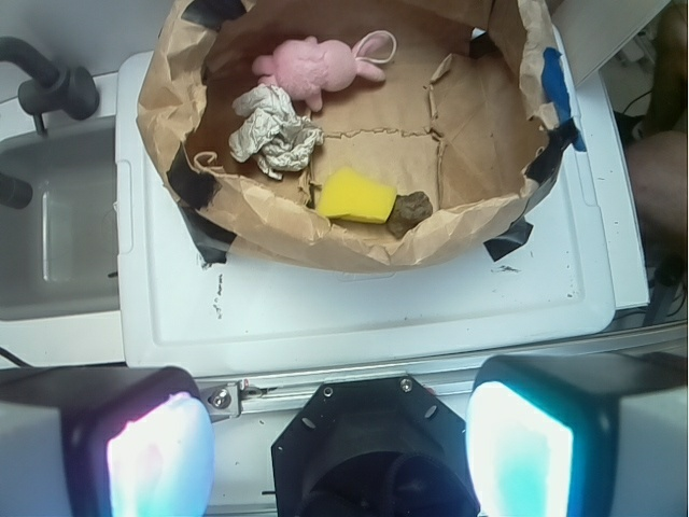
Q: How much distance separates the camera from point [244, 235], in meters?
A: 0.192 m.
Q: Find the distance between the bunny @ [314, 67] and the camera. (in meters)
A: 0.270 m.
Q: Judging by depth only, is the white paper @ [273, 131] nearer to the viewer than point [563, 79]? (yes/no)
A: No.
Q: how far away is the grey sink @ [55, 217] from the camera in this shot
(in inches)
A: 15.8 in.
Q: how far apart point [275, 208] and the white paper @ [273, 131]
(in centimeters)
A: 11.8 cm.
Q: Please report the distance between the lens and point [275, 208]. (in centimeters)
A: 17.3 cm.
